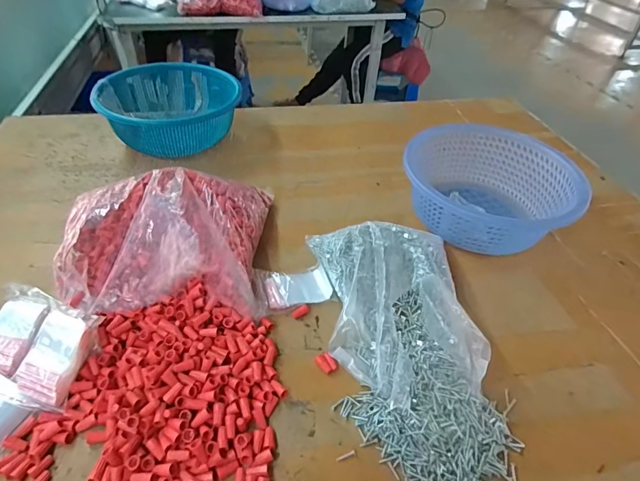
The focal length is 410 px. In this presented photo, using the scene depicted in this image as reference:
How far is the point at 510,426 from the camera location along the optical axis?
46.1 centimetres

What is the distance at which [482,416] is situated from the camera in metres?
0.45

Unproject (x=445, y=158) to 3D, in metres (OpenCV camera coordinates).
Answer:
(0.231, -0.152, 0.758)

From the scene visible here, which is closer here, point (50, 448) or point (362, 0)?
point (50, 448)

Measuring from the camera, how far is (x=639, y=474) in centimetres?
43.7

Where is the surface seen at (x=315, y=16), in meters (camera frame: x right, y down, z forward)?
(-0.019, -0.858, 1.528)

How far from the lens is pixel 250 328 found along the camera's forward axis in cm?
51.3

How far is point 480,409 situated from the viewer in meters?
0.45

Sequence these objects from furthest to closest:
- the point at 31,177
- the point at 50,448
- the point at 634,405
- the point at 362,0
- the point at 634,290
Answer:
the point at 362,0 → the point at 31,177 → the point at 634,290 → the point at 634,405 → the point at 50,448

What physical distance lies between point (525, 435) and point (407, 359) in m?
0.14

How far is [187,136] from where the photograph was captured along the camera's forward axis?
798mm

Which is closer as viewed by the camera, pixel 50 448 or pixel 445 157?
pixel 50 448

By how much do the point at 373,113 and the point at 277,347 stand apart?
0.73m

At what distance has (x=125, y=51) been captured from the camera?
153.1 centimetres

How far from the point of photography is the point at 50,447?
0.40m

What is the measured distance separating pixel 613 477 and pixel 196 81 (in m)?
0.93

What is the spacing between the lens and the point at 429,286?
55.2 cm

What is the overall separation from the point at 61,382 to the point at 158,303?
0.424ft

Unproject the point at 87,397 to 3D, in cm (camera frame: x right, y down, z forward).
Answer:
(-25.8, 17.3, 43.9)

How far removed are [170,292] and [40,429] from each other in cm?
19.3

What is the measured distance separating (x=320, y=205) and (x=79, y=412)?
47.2 centimetres

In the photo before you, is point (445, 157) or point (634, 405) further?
point (445, 157)

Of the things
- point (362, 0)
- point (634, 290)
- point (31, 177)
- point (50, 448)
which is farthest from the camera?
point (362, 0)
